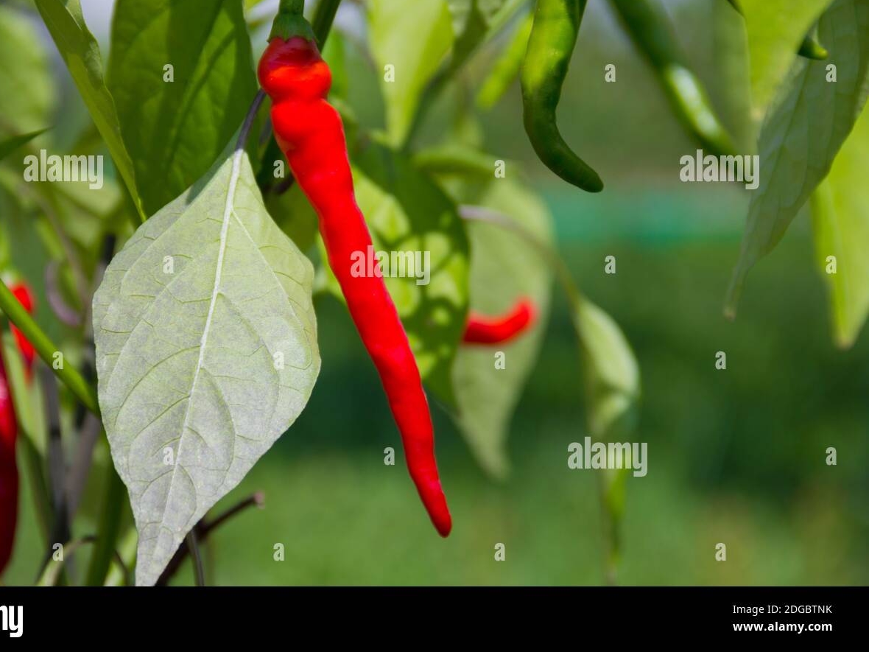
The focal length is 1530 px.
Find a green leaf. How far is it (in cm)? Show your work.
Location: (201, 352)
Edges: (151, 582), (239, 152)
Size in pixels = sqrt((239 - 151)^2 + (582 - 152)^2) = 439 px
Real size: about 10.0 cm
Depth = focal length * real size / size in pixels = 1530 * 10.0 / 439 = 34.9 cm
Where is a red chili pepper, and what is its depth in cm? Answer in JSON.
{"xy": [349, 237], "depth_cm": 37.0}
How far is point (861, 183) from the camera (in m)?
0.430
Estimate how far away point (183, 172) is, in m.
0.394
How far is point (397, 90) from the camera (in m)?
0.506
